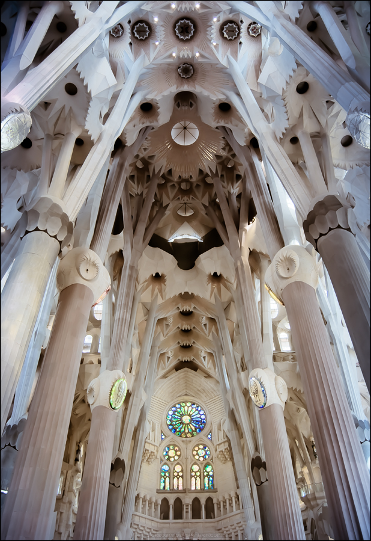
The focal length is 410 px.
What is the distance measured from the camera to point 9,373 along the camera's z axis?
5281 mm

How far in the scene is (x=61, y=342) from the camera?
23.9ft

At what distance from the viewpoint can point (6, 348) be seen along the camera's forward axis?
540 centimetres

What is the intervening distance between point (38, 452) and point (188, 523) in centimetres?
1610

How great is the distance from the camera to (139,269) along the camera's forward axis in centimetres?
1734

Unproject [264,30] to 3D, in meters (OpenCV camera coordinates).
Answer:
(2.11, -6.41, 10.93)

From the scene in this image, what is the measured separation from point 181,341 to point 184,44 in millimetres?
13752

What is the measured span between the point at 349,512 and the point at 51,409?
4605 millimetres

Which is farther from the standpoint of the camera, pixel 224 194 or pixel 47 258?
pixel 224 194

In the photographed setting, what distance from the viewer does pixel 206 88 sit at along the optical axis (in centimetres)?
1257

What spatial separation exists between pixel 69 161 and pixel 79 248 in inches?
69.8

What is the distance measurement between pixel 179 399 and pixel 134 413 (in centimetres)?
941

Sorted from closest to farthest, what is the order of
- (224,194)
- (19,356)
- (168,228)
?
(19,356) → (224,194) → (168,228)

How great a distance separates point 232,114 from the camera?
13.0 m

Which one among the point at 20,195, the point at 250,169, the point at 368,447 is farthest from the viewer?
the point at 250,169

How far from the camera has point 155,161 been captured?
15.7 m

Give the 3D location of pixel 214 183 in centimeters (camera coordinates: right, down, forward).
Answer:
(112, -335, 1571)

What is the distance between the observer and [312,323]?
7.67m

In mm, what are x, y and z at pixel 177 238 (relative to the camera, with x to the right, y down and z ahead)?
(-350, -1498, 19078)

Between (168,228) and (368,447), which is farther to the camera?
(168,228)

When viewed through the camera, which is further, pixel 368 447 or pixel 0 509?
pixel 368 447

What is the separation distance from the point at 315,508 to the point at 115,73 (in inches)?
648

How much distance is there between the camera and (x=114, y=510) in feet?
39.1
